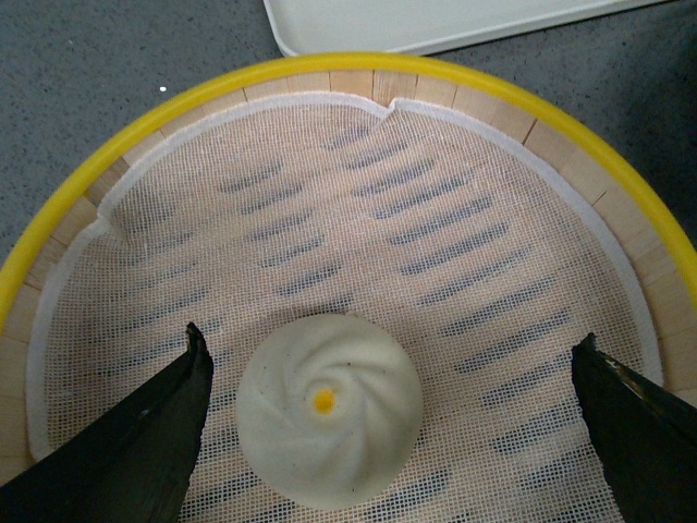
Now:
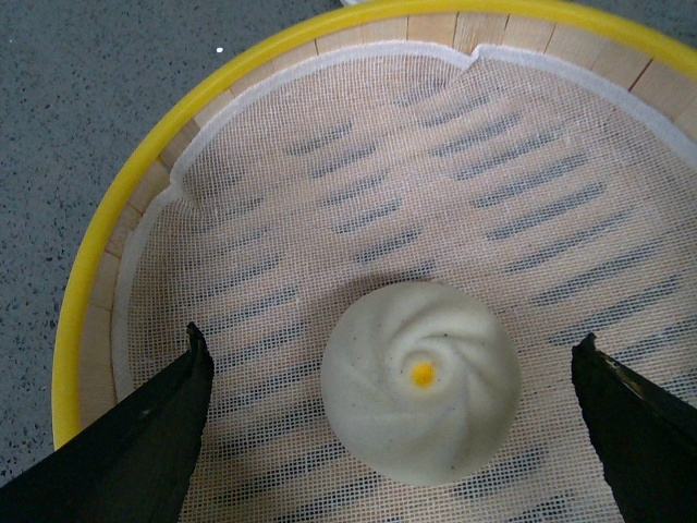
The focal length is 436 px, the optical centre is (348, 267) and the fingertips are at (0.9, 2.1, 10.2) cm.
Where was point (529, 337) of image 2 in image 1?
[437, 365]
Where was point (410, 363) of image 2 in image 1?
[312, 390]
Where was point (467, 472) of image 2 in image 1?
[373, 495]
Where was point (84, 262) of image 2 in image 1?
[0, 292]
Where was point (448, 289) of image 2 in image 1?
[357, 320]
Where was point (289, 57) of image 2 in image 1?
[218, 103]
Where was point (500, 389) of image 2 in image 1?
[398, 414]
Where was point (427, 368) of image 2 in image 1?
[328, 395]
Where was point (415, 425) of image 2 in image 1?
[316, 449]
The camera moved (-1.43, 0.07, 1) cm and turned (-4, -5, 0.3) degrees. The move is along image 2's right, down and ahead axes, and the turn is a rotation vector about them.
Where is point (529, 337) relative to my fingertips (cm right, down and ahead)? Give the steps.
Match in image 1: (437, 365)
Lens distortion: small
Corrected for the turn = (437, 365) rotated by (4, 5, -0.3) degrees = (476, 335)
Shift in x = 476 - 529 = -53 px
Pixels from centre = 476 - 348 = 128 px
Depth = (focal length · move right - pixels from centre · move ahead) / shift = (436 · (-1.43) - 128 · 1) / (-53) = (-623.48 - 128) / (-53) = -751.48 / (-53) = 14.2 cm
Right of the camera = (x - centre x) · depth / focal length = (529 - 348) · 14.2 / 436 = 5.9 cm
Down from the camera = (y - centre y) · depth / focal length = (337 - 267) · 14.2 / 436 = 2.3 cm
Offset = (right, down, depth) - fingertips = (5.9, 2.3, 14.2) - (0.9, 2.1, 10.2) = (5.0, 0.2, 4.0) cm
Between the fingers? no
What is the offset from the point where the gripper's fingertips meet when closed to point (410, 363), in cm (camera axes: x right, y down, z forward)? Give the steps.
Match in image 1: (312, 390)
Lens distortion: small
Corrected for the turn = (312, 390) rotated by (4, 5, -0.3) degrees = (351, 357)
Shift in x = 351 - 410 = -59 px
Pixels from centre = 351 - 348 = 3 px
Depth = (focal length · move right - pixels from centre · move ahead) / shift = (436 · (-1.43) - 3 · 1) / (-59) = (-623.48 - 3) / (-59) = -626.48 / (-59) = 10.6 cm
Right of the camera = (x - centre x) · depth / focal length = (410 - 348) · 10.6 / 436 = 1.5 cm
Down from the camera = (y - centre y) · depth / focal length = (363 - 267) · 10.6 / 436 = 2.3 cm
Offset = (right, down, depth) - fingertips = (1.5, 2.3, 10.6) - (0.9, 2.1, 10.2) = (0.6, 0.2, 0.4) cm
Between the fingers? yes
